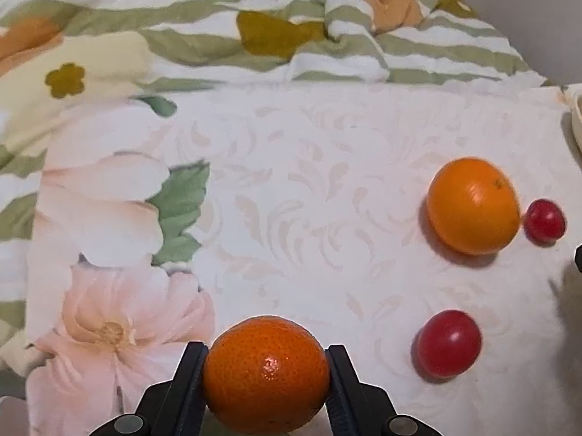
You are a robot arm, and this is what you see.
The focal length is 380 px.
**Question:** Applying a synthetic depth-of-field filter focused right near the lens, which would lose less detail, the orange at <264, 376> or the small red fruit at <449, 343>?
Options: the orange | the small red fruit
**Answer:** the orange

**Question:** Is the small red fruit at <449, 343>'s pixel column index in the image lower than the orange at <264, 376>'s?
Options: no | yes
**Answer:** no

**Question:** If the aim is to nudge the small red fruit at <449, 343> so it ends up nearer the orange at <264, 376>, should the gripper contact the small red fruit at <449, 343> on its left or right side from the camera's perspective?
Options: left | right
**Answer:** right

